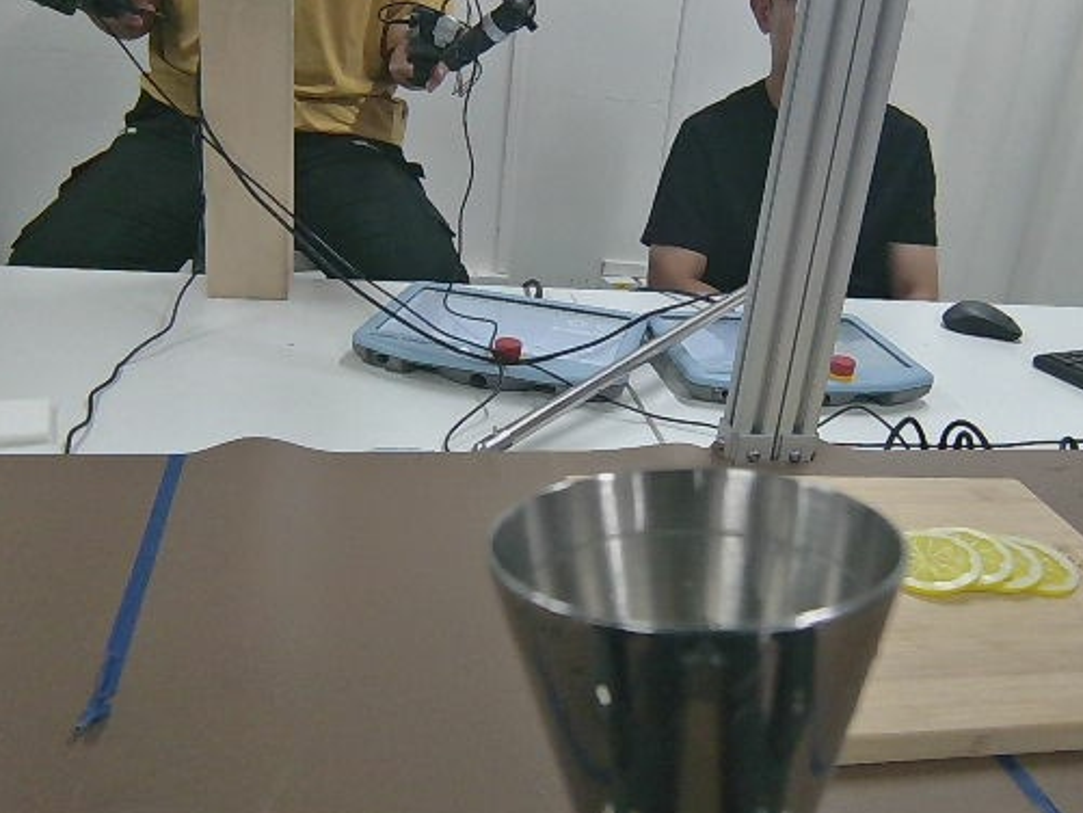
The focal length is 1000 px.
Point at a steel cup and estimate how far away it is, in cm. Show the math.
Location: (694, 671)
Opposite edges: (524, 663), (872, 663)
Apparent size = 872 − 524 = 348 px
True size ≈ 6.7 cm
Depth = focal length × true size ÷ apparent size = 1000 × 6.7 ÷ 348 = 19.3 cm
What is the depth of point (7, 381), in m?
0.930
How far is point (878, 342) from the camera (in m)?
1.233
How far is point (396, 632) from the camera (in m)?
0.500
